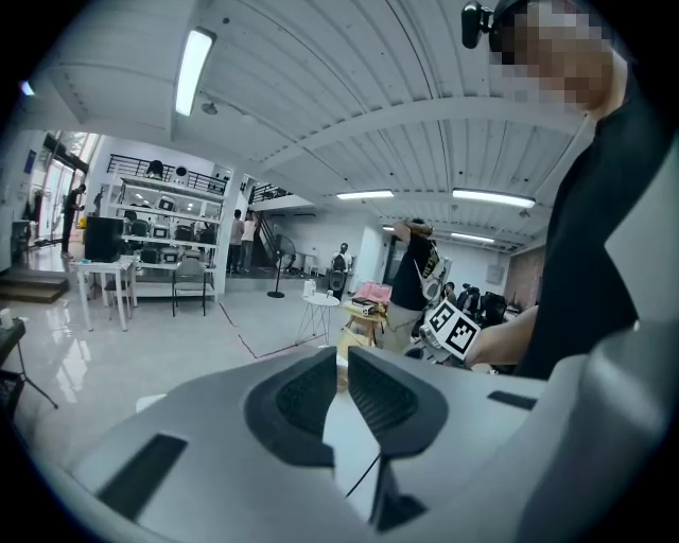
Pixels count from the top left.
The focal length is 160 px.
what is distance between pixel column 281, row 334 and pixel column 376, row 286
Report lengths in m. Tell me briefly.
approx 1.87 m

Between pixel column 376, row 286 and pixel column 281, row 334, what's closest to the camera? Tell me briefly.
Should be pixel column 281, row 334.

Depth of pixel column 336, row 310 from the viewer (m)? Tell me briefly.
Estimated at 3.43 m.

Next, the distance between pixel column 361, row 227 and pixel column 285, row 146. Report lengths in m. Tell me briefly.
2.93 m or so.

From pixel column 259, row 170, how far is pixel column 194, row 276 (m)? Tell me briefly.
Somewhere around 2.44 m.

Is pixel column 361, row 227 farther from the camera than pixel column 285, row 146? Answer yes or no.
yes

